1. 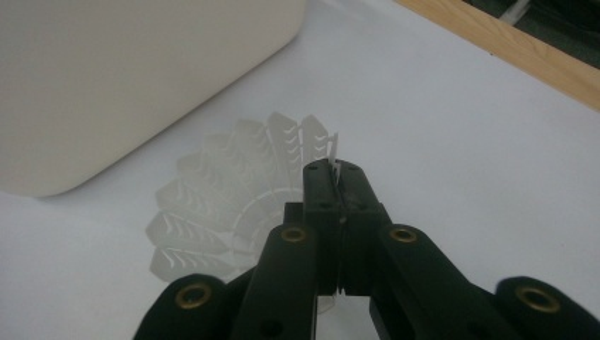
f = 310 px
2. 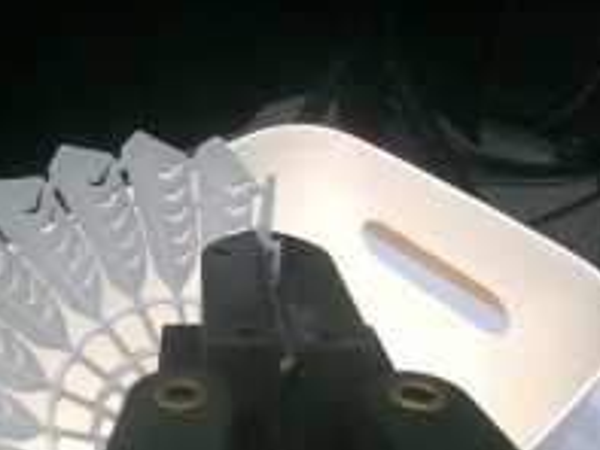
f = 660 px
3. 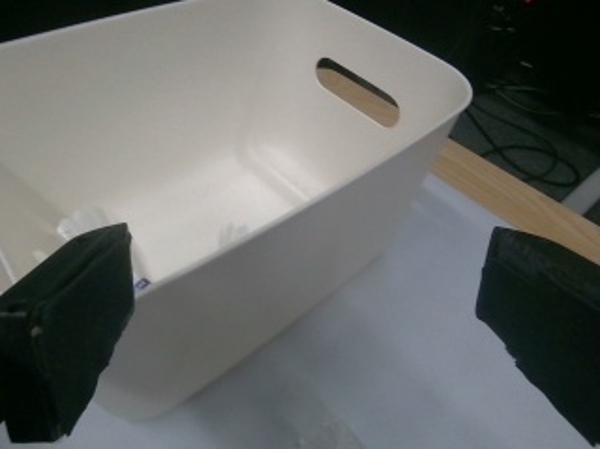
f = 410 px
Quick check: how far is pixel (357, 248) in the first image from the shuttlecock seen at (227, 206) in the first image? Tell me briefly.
About 0.104m, straight-line.
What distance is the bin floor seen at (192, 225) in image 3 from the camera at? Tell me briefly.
Approximately 0.326m.
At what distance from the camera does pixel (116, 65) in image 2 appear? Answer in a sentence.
I'd estimate 1.291m.
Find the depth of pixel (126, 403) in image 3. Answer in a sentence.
Its depth is about 0.193m.
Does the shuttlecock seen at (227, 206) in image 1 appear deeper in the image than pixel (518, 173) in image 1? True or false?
false
